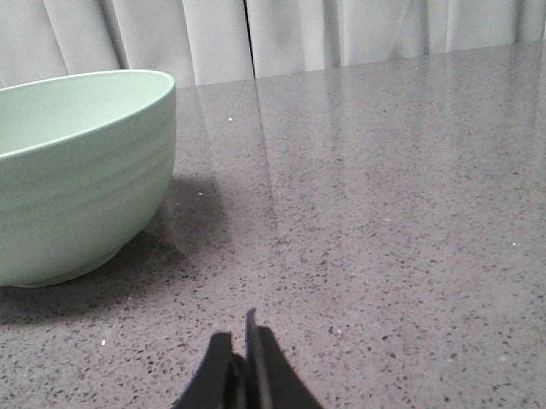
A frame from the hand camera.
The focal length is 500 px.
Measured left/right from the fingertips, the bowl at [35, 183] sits 9.3 cm left.
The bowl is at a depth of 22.6 cm.
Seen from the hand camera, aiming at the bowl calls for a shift up.
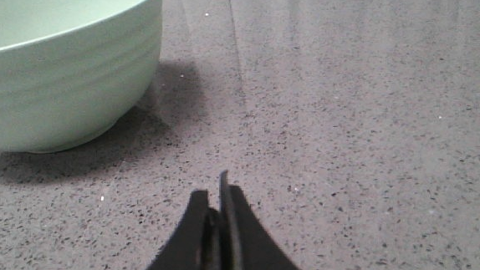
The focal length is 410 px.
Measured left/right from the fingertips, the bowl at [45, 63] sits 9.3 cm left.
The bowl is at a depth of 22.4 cm.
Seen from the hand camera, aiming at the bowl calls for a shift up.
